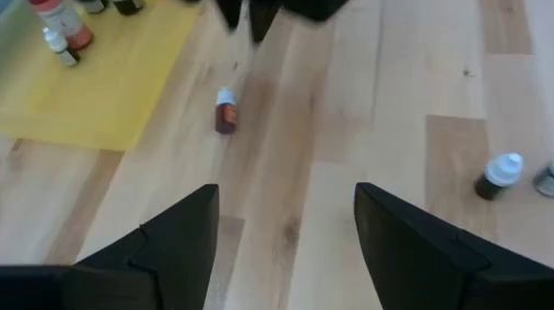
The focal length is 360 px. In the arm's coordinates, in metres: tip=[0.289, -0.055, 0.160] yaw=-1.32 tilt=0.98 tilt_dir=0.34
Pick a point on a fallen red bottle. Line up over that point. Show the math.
Fallen red bottle: at (225, 111)
Where the gripper would land: (304, 308)
Error right in the picture ≈ -0.059 m
Error up in the picture ≈ 0.163 m
Picture right, in the arm's axes = (cos(yaw), sin(yaw)) = (cos(-1.32), sin(-1.32)) = (0.248, -0.969)
Picture up, in the arm's axes = (-sin(yaw), cos(yaw)) = (0.969, 0.248)
Move = error right × picture right + error up × picture up = -0.059 × (0.248, -0.969) + 0.163 × (0.969, 0.248) = (0.143, 0.098) m
Target = tip + move = (0.289, -0.055) + (0.143, 0.098) = (0.432, 0.043) m
Length of the move = √(0.143² + 0.098²) = 0.173 m
Lined up to begin with (within 0.02 m)? 0.173 ≥ 0.02, so no
